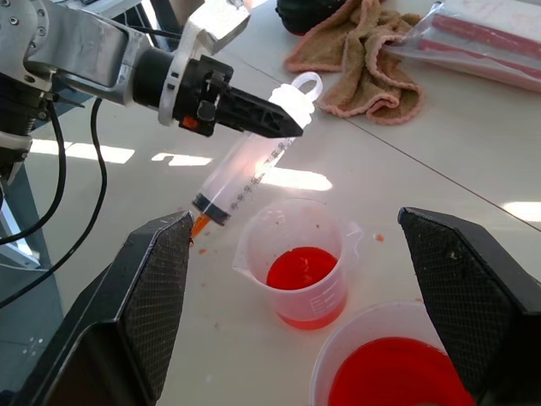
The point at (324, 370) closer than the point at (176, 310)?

No

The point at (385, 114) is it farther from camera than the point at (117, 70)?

Yes

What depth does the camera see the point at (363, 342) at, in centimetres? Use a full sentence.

Looking through the camera, the point at (363, 342) is about 20.2 cm away.

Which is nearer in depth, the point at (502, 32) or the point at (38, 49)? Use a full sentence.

Between the point at (502, 32) and the point at (38, 49), the one more in the foreground is the point at (38, 49).

